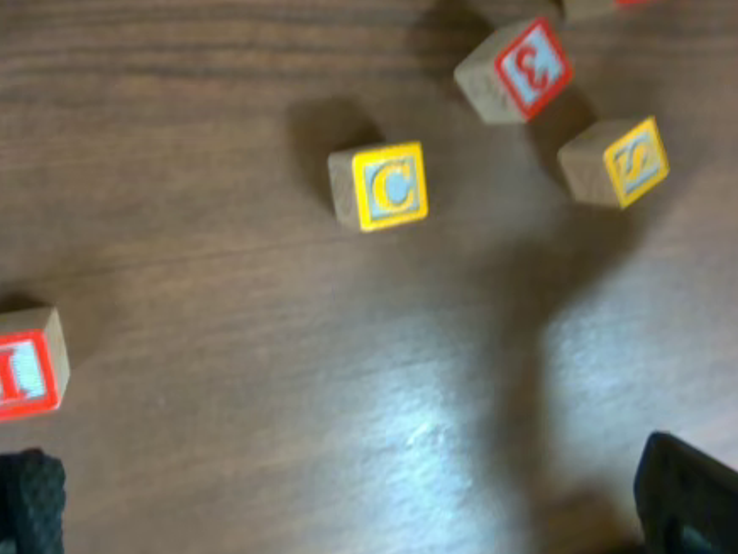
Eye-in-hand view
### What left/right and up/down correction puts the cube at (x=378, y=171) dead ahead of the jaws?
2 cm to the right / 2 cm up

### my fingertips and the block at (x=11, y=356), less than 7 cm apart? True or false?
false

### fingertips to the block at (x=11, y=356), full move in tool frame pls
11 cm to the left / 3 cm down / 9 cm forward

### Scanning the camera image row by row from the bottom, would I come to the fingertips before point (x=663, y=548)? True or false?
false

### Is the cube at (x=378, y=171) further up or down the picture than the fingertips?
up

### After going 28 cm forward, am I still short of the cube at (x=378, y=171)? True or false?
false

